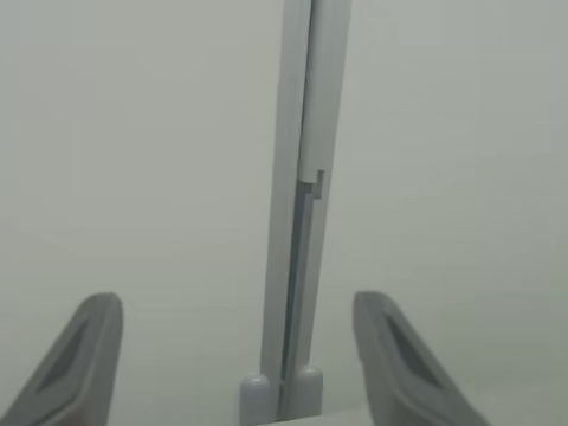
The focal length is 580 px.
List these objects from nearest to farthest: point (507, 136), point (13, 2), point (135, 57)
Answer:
point (13, 2) → point (135, 57) → point (507, 136)

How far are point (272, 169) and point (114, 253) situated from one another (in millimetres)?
196

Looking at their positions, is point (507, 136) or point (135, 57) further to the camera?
point (507, 136)

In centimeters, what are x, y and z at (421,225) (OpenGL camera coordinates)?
(17.1, -1.7, -74.9)

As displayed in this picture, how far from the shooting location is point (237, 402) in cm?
73.7

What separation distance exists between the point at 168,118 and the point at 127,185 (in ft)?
0.267

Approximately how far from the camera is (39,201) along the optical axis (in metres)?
0.581

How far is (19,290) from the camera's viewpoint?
1.974 ft

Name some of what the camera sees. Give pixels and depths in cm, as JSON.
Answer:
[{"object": "grey upright post", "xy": [307, 115], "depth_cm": 65.9}]

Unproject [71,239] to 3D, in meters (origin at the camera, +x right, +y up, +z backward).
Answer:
(-0.223, -0.029, -0.604)

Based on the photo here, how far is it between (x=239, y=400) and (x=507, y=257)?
40.0 centimetres

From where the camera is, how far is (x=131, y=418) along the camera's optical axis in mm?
689

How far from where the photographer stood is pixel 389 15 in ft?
2.144

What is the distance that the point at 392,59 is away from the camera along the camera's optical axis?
66.9 centimetres

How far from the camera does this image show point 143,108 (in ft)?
1.933

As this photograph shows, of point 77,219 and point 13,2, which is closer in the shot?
point 13,2

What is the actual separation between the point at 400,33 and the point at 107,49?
1.042 feet

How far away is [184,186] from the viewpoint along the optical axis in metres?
0.627
